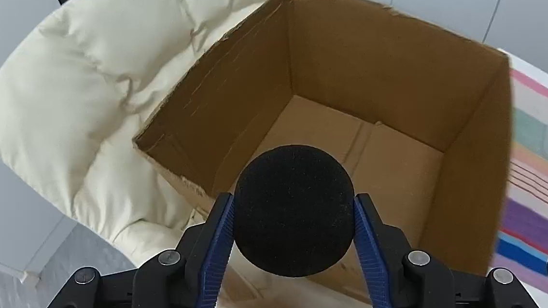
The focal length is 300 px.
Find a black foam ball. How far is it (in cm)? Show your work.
Location: (294, 226)
Edges: (234, 210), (353, 210)
Span in the image = 353 - 234 = 119 px
Actual span: about 4.6 cm
Distance = focal length * actual span / span in the image = 300 * 4.6 / 119 = 11.6 cm
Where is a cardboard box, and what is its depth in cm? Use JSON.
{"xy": [407, 102], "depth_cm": 40.6}
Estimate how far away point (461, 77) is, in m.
0.323
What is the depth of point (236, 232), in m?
0.109
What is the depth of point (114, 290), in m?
0.064
